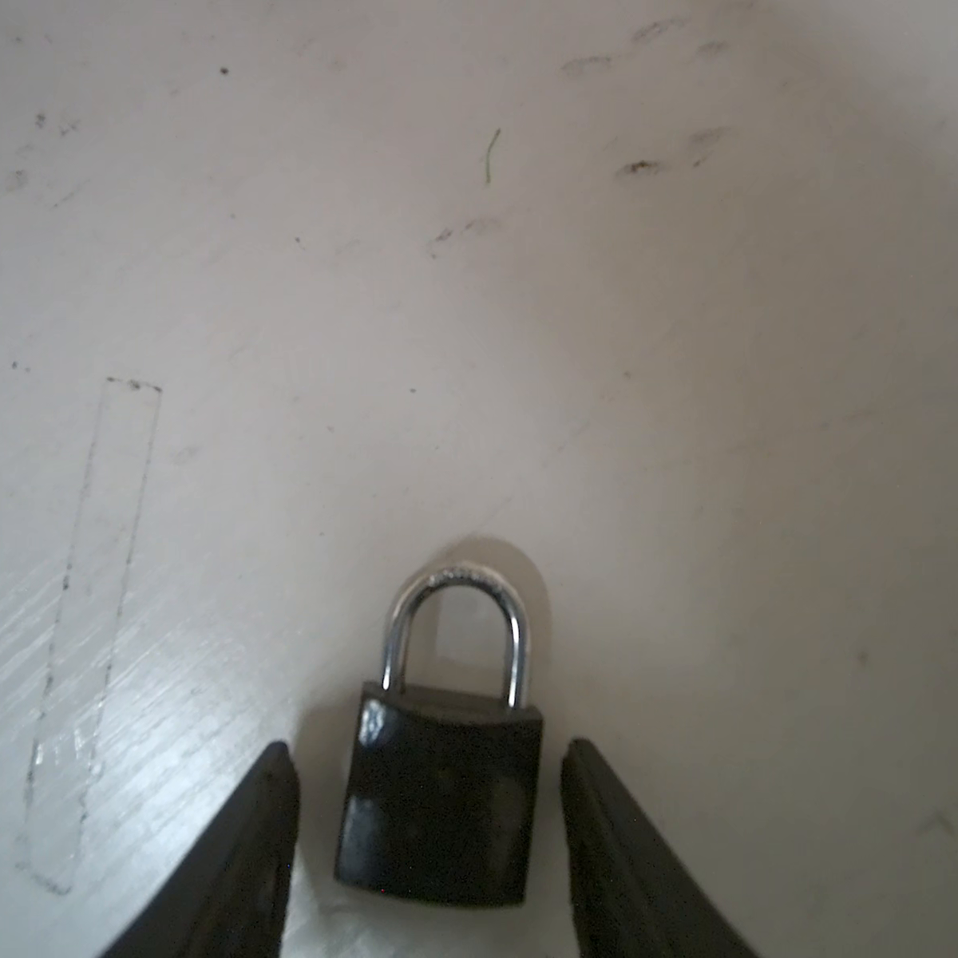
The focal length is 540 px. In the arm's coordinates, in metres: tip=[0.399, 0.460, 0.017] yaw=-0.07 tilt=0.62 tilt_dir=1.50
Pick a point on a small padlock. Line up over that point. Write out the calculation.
Small padlock: pixel (435, 840)
Going straight down, the gripper lands at: (424, 772)
Offset right in the picture ≈ 0.002 m
Offset up in the picture ≈ -0.007 m
Picture right, in the arm's axes = (cos(yaw), sin(yaw)) = (cos(-0.07), sin(-0.07)) = (0.998, -0.070)
Picture up, in the arm's axes = (-sin(yaw), cos(yaw)) = (0.070, 0.998)
Move = offset right · picture right + offset up · picture up = 0.002 · (0.998, -0.070) + (-0.007) · (0.070, 0.998) = (0.002, -0.007) m
Goal = tip + move = (0.399, 0.460) + (0.002, -0.007) = (0.401, 0.453) m
Distance to move = √(0.002² + (-0.007)²) = 0.007 m
Lined up already (within 0.02 m)? 0.007 < 0.02, so yes
